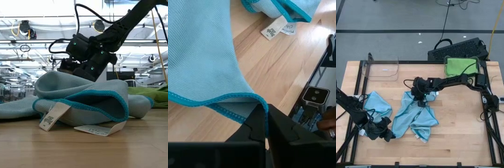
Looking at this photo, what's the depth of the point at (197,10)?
~13.0 centimetres
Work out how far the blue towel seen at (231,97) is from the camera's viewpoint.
~10.2 centimetres
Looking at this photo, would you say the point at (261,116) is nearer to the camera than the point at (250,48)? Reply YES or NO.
YES
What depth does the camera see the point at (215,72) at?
~13.8 centimetres
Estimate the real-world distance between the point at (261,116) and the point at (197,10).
~10.7 centimetres
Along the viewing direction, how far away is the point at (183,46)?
~12.2 centimetres
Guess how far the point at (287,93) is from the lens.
~28.1 centimetres
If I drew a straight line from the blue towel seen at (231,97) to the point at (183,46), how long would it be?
~6.1 centimetres
